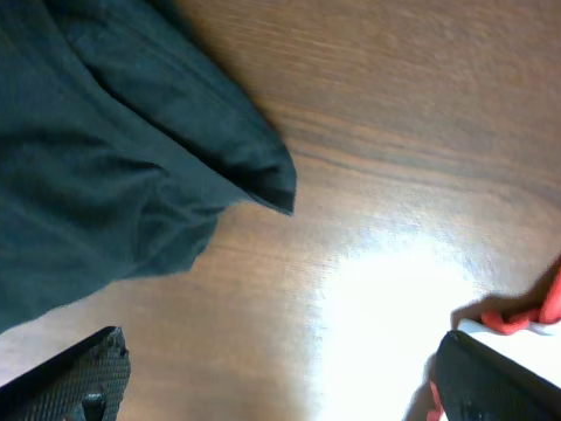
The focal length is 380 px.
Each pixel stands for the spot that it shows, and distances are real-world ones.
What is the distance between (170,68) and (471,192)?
0.207 meters

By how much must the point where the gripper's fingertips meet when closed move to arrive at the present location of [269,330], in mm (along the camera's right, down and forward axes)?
(-9, 57, 196)

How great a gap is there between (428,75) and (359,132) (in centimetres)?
5.2

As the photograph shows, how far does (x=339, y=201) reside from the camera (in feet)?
0.833

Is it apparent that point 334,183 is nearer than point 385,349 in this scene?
Yes

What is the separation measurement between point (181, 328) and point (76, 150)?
0.148 m

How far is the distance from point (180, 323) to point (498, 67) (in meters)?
0.276

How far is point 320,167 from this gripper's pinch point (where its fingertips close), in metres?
0.165

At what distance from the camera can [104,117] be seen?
9.22 inches

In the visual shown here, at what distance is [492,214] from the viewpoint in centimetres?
25.6

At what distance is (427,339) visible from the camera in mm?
292

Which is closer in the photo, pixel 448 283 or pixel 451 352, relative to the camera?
pixel 451 352

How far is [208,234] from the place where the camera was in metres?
0.262

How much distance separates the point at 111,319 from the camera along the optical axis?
289mm

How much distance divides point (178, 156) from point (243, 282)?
0.101 meters

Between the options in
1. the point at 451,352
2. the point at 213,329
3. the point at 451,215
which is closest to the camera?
the point at 451,352

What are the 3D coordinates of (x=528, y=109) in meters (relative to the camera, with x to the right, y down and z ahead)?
(0.154, -0.063, 0.232)

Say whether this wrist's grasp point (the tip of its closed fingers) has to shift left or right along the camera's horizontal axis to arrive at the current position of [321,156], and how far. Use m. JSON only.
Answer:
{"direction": "right", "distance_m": 0.026}

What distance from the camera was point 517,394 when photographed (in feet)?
0.210

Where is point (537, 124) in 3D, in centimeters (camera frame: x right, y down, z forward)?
(16.1, -5.4, 23.5)

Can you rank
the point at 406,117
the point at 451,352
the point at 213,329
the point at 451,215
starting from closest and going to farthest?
the point at 451,352 → the point at 406,117 → the point at 451,215 → the point at 213,329

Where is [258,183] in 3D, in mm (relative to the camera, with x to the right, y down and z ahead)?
(-14, -18, 248)

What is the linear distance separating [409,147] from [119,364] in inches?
8.15

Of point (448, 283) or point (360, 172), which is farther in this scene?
point (448, 283)

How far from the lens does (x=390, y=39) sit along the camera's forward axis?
21.9cm

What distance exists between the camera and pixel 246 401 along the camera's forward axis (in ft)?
1.038

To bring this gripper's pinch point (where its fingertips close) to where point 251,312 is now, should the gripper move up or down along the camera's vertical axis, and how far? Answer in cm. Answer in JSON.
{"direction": "down", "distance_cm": 4.2}
